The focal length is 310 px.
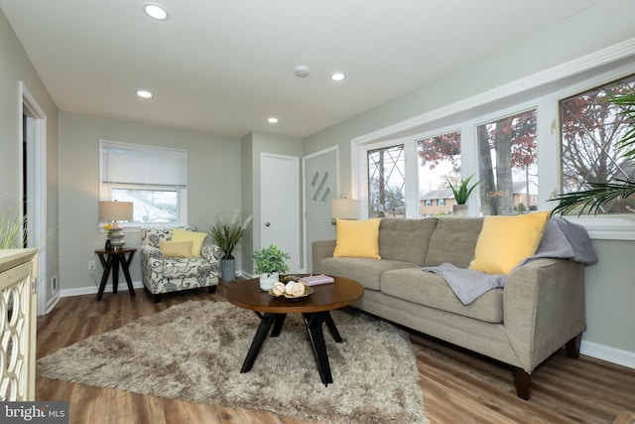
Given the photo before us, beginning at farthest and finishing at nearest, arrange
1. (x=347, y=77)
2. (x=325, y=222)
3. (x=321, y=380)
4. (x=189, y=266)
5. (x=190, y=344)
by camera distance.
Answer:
(x=325, y=222) → (x=189, y=266) → (x=347, y=77) → (x=190, y=344) → (x=321, y=380)

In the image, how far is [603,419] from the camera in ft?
4.79

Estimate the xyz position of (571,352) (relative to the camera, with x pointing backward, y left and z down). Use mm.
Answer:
(-2074, -1722, 946)

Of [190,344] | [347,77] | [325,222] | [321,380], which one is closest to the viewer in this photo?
[321,380]

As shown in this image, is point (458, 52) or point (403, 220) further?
point (403, 220)

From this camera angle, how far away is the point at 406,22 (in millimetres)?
2184

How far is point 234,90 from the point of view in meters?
3.28

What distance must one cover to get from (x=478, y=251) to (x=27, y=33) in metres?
3.71

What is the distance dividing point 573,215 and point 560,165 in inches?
15.4

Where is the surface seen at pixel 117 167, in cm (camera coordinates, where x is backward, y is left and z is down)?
(-420, 274, -61)

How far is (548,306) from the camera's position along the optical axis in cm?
168

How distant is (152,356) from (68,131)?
3.37 metres

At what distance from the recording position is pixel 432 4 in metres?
2.01

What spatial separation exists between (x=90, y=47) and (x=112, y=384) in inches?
97.6

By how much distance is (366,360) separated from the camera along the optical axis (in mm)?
2006

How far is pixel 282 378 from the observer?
180 centimetres

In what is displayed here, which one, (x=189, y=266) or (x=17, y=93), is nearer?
(x=17, y=93)

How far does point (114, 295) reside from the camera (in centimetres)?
387

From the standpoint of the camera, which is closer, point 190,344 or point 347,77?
point 190,344

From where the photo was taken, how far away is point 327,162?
15.1ft

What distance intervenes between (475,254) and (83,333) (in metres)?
3.25

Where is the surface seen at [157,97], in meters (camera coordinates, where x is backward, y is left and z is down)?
(-3.43, 1.79, -1.28)

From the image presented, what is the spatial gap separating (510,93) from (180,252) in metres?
3.87
